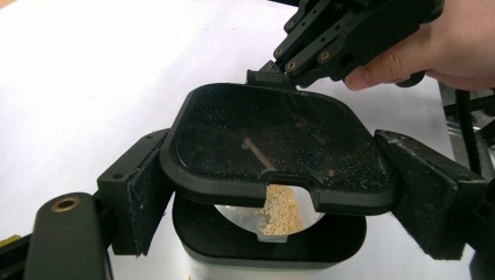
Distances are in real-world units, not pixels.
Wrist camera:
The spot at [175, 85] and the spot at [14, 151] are 5.3 in apart.
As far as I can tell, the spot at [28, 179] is 7.0 in from the camera.
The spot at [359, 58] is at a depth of 5.7 in.
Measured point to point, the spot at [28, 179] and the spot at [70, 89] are 3.6 in apart.
